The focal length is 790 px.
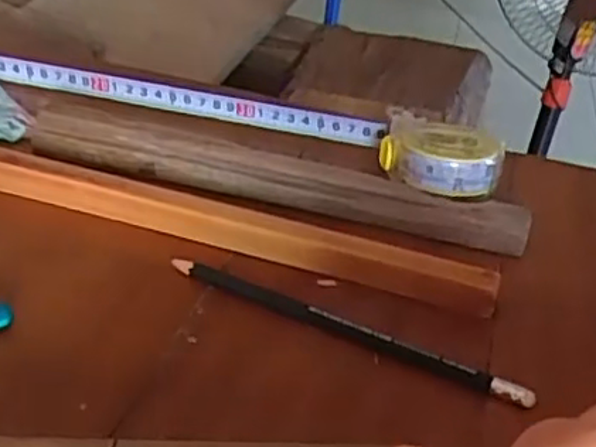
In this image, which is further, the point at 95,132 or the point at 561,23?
the point at 561,23

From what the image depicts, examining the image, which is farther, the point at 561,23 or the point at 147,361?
the point at 561,23

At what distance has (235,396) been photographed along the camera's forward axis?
1.036 ft

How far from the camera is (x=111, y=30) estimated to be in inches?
50.35

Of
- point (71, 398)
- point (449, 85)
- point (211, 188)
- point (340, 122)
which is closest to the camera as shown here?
point (71, 398)

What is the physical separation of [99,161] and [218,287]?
131mm

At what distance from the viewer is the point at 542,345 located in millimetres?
365

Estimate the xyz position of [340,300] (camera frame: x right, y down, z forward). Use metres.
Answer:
(0.021, 0.038, 0.383)

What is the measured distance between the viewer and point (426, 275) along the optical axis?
1.239 ft

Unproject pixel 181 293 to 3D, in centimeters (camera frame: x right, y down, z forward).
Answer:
(-5.4, 3.3, 37.0)

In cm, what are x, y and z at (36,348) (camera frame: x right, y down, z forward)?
(-10.8, 5.2, 32.6)

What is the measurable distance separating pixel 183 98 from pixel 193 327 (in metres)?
0.221

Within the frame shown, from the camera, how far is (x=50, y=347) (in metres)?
0.329

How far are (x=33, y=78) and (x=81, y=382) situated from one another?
0.982 ft

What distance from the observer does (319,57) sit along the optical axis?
1385mm

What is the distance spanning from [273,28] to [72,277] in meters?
1.183

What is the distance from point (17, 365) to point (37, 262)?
2.78 inches

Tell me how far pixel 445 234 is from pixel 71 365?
211mm

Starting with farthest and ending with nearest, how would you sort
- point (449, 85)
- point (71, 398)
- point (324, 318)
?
point (449, 85) → point (324, 318) → point (71, 398)

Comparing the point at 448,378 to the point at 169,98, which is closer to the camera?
the point at 448,378

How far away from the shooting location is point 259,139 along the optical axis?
524mm

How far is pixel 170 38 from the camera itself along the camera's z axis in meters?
1.379

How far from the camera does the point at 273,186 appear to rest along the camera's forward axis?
441 mm
